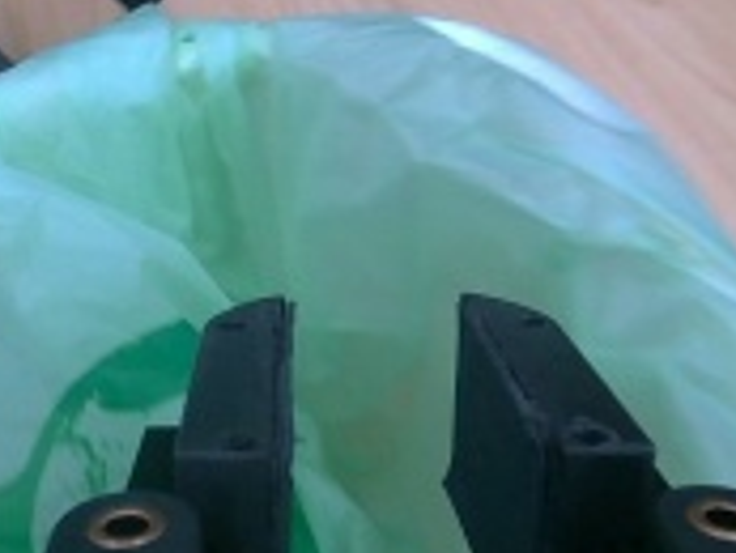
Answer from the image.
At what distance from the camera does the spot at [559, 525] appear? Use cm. 7.6 cm
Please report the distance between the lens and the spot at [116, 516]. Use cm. 6.8 cm
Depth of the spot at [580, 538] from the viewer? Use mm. 77 mm
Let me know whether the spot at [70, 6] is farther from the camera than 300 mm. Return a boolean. true
